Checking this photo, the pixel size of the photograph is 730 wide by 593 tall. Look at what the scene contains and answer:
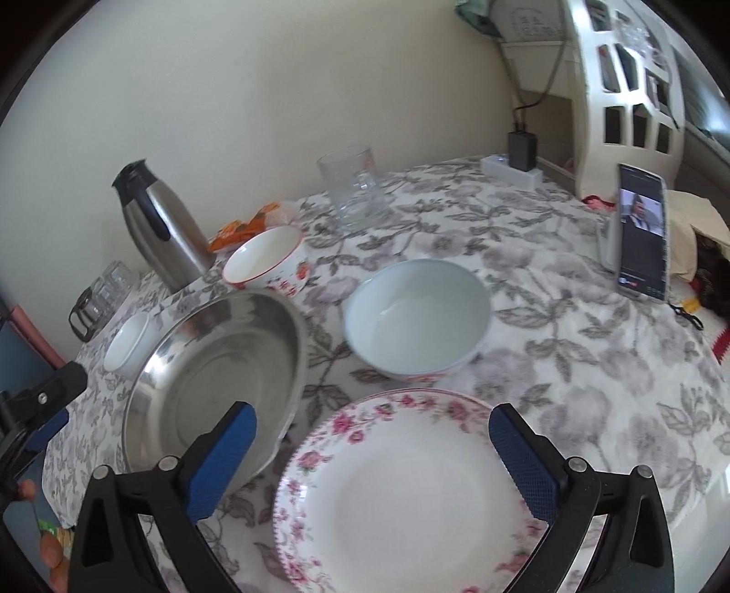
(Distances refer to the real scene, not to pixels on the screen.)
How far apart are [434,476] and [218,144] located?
69.8 centimetres

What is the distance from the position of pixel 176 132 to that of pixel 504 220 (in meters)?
0.695

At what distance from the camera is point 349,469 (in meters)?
0.188

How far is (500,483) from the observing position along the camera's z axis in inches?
6.06

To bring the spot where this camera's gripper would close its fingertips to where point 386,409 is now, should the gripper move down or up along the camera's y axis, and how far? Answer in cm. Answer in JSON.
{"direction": "down", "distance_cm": 2.8}

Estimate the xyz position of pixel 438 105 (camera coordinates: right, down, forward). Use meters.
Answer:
(0.149, -0.476, 0.467)

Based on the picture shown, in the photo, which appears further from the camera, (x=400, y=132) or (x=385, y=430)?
(x=400, y=132)

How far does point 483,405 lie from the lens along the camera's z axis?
0.556ft

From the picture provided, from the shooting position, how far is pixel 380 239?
367 mm

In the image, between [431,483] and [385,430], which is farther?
[385,430]

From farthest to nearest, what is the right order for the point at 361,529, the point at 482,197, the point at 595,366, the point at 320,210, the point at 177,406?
the point at 320,210 → the point at 482,197 → the point at 177,406 → the point at 595,366 → the point at 361,529

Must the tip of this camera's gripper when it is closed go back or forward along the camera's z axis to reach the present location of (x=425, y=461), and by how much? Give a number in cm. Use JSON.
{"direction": "forward", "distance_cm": 5.2}

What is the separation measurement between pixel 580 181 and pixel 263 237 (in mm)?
510

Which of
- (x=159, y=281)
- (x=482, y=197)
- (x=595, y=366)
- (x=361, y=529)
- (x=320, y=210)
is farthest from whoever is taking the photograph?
(x=159, y=281)

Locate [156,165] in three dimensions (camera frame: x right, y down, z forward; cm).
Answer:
(-51.9, -37.9, 45.1)

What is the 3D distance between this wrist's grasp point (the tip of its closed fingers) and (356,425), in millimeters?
82

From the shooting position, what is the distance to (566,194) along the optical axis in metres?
0.353

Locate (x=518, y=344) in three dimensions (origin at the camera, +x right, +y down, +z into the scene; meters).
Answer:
(0.129, 0.019, 0.220)

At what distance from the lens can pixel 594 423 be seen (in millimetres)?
155

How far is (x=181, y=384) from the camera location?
25.8 centimetres

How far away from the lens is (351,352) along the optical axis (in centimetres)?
26.1

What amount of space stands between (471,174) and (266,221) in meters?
0.390

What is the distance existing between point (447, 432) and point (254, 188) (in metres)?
0.632

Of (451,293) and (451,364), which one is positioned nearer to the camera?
(451,364)

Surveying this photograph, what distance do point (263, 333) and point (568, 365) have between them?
0.286 meters

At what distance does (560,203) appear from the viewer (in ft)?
1.115

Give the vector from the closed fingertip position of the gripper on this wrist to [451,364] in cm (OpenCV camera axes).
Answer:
(5.0, -1.0, 4.0)
